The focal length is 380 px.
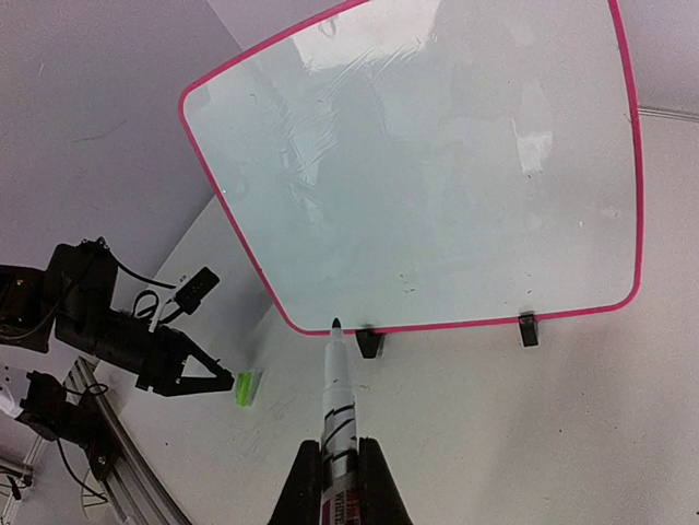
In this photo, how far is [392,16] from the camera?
0.667ft

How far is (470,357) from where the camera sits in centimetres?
32.7

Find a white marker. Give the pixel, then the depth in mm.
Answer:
[336,394], 107 mm

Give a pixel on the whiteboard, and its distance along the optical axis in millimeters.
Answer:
(438, 164), 253 millimeters

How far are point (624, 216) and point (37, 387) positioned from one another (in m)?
0.724

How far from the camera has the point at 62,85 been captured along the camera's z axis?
0.506 meters

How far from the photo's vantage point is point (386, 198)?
283mm

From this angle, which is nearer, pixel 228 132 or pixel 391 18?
pixel 391 18

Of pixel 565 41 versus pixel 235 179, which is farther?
pixel 235 179

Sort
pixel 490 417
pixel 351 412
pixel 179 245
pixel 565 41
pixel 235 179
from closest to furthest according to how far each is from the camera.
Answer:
1. pixel 351 412
2. pixel 565 41
3. pixel 490 417
4. pixel 235 179
5. pixel 179 245

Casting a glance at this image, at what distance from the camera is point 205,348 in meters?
0.507

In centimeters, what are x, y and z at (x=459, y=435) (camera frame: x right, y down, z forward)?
(10.1, 14.8, 29.0)

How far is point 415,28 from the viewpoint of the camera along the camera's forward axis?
0.204 metres

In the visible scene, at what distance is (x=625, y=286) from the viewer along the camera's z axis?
24.9 cm

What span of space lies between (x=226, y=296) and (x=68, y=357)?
1.358ft

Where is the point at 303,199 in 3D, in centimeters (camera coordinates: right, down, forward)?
(-3.2, -5.3, 30.9)

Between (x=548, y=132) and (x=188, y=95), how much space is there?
0.930ft

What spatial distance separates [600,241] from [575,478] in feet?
0.608

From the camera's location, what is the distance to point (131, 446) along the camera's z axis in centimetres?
45.3
